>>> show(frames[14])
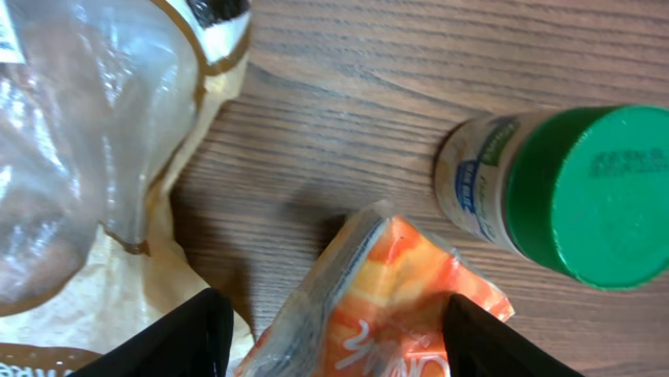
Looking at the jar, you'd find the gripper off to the left in this shot.
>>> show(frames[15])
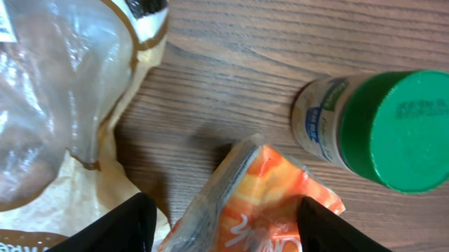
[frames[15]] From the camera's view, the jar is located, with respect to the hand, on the right.
